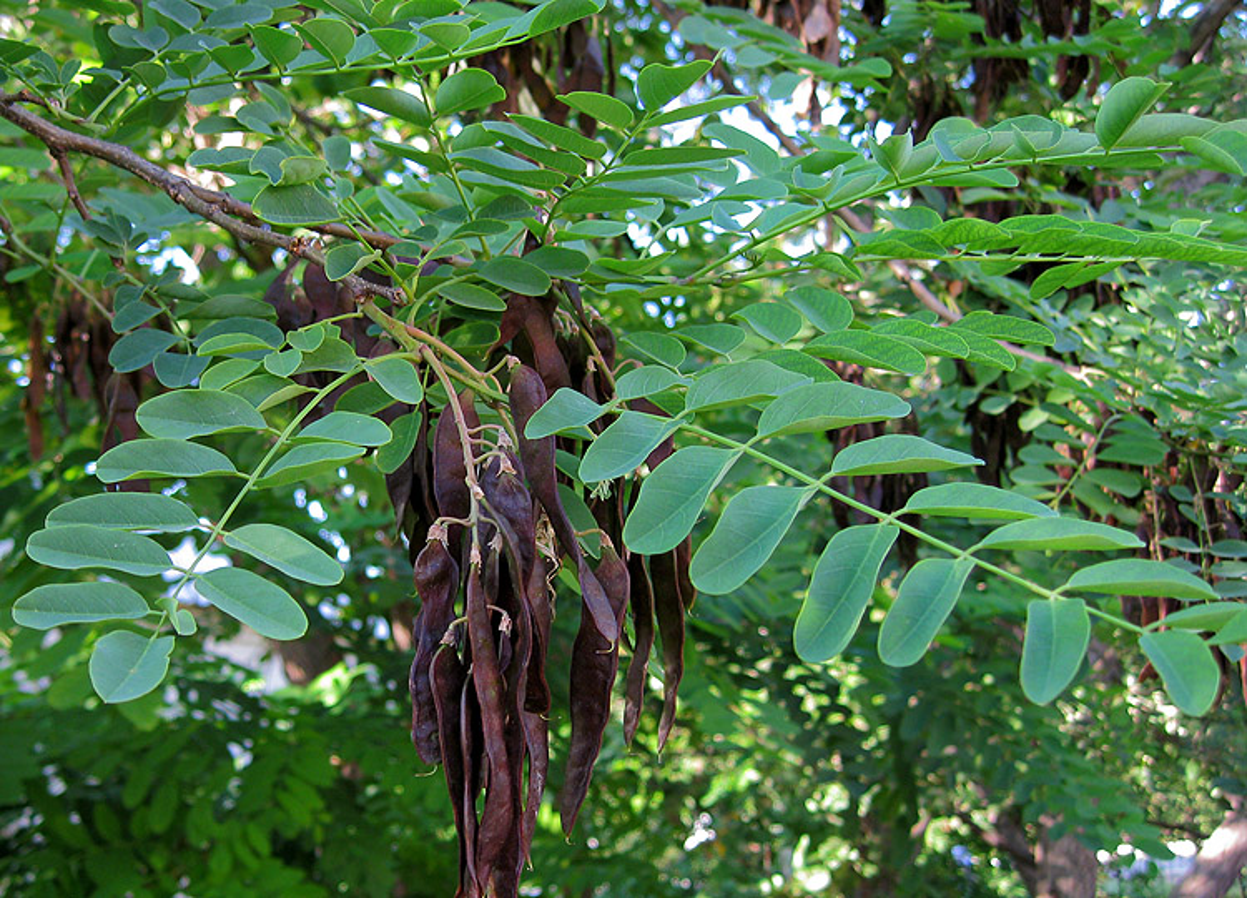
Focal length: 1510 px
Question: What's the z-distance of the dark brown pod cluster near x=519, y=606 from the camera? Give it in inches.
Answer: Around 15.4 in.

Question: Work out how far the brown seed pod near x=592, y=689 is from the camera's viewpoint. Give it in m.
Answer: About 0.419 m.

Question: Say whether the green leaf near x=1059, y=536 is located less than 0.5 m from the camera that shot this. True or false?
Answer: True

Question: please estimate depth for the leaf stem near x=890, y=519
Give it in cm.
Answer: The depth is 37.6 cm.

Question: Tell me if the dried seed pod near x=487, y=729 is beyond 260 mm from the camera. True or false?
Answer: True

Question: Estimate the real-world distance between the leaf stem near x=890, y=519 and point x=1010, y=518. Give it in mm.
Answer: 30 mm or so.

